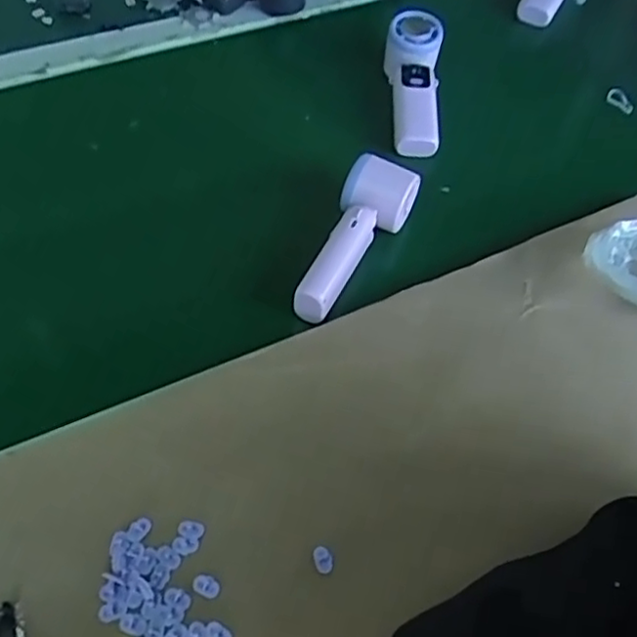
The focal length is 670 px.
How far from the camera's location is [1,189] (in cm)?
66.1

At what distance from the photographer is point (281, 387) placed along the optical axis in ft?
1.65

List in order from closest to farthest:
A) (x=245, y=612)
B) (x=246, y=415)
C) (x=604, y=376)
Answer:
1. (x=245, y=612)
2. (x=246, y=415)
3. (x=604, y=376)

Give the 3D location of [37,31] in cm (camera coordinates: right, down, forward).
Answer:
(-31.2, -31.9, 74.8)

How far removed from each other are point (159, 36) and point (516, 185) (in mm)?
536

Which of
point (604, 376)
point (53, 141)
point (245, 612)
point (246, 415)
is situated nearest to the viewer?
point (245, 612)

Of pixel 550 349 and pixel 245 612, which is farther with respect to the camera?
pixel 550 349

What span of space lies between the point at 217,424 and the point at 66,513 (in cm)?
11.1

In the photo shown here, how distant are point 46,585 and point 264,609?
0.13 metres

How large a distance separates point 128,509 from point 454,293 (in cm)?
29.7

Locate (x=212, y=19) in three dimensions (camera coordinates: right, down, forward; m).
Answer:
(-0.121, -0.341, 0.767)

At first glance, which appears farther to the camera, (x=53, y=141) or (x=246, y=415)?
(x=53, y=141)

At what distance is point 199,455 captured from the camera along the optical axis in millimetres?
458

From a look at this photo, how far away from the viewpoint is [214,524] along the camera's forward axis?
436 millimetres

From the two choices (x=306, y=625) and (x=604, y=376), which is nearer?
(x=306, y=625)

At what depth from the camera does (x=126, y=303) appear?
2.383 feet

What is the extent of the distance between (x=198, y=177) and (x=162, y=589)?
429 millimetres

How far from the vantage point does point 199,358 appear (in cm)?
74.7

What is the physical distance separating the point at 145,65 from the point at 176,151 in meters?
0.10

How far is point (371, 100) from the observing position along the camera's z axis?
730 mm

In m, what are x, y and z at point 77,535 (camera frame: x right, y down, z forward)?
(-0.151, 0.136, 0.422)

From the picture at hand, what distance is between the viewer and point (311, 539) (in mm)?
438

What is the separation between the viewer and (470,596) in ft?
1.27
